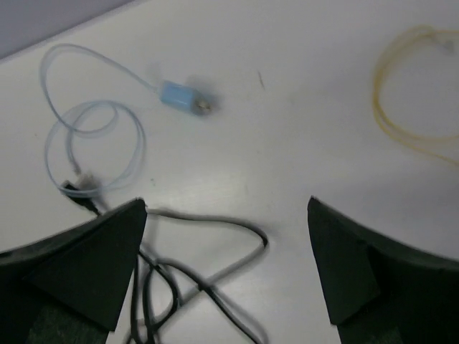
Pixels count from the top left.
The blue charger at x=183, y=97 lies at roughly thirty-three centimetres from the camera.
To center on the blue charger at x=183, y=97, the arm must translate left.
